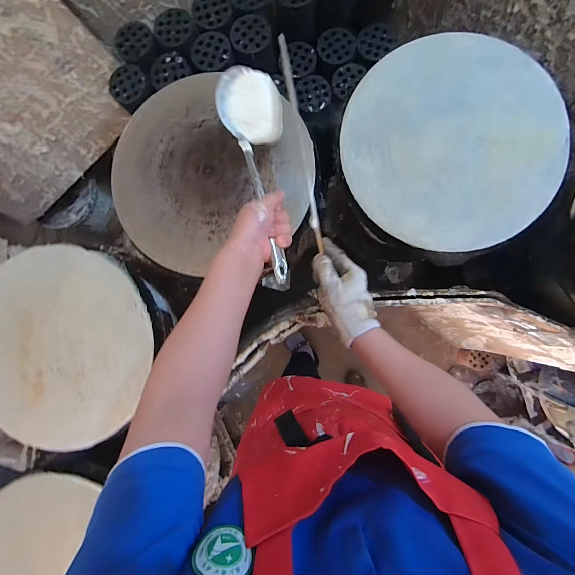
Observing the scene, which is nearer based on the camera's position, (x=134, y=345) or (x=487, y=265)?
(x=134, y=345)

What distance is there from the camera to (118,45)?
78.2 centimetres

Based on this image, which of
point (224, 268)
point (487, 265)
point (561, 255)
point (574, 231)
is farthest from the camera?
point (487, 265)

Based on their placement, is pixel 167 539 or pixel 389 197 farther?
pixel 389 197

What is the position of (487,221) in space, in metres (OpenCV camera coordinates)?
(0.349, -0.115, 0.538)

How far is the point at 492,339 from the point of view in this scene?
40.39 inches

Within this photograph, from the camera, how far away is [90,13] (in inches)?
35.77

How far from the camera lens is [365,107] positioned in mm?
557

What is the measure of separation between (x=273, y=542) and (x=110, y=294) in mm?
506

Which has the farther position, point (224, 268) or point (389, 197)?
point (389, 197)

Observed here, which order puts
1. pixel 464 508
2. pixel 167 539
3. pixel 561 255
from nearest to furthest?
pixel 167 539, pixel 464 508, pixel 561 255

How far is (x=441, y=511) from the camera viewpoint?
0.241m

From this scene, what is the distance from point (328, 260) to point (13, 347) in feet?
2.078

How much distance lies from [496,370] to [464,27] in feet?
4.290

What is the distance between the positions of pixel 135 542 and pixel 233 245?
27.8 cm

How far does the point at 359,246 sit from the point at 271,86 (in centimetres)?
48.5

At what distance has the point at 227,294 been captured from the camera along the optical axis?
1.175 ft

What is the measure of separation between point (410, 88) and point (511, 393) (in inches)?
51.91

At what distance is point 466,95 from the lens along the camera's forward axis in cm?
53.5

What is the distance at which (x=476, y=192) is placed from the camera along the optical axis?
0.541 meters

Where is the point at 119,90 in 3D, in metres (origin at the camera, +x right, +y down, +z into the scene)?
(-0.419, -0.493, 0.772)

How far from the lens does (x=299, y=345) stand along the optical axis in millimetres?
1319

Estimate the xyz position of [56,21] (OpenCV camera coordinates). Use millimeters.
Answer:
(-585, -674, 784)
